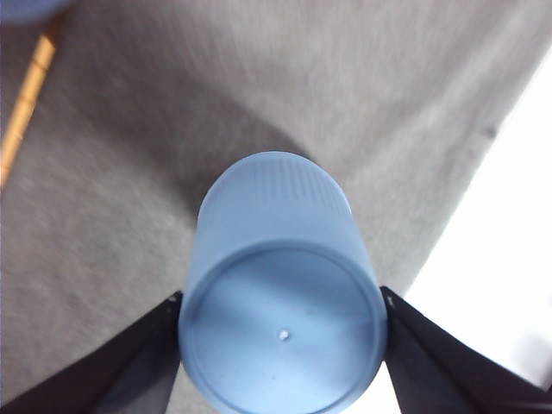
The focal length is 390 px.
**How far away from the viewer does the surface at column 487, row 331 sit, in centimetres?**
27.1 centimetres

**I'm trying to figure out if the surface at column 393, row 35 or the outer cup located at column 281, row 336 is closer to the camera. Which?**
The outer cup located at column 281, row 336

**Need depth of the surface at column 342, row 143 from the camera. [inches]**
9.5 inches

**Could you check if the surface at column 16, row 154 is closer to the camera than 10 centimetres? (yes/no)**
No

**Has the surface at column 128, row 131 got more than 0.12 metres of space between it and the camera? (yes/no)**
Yes

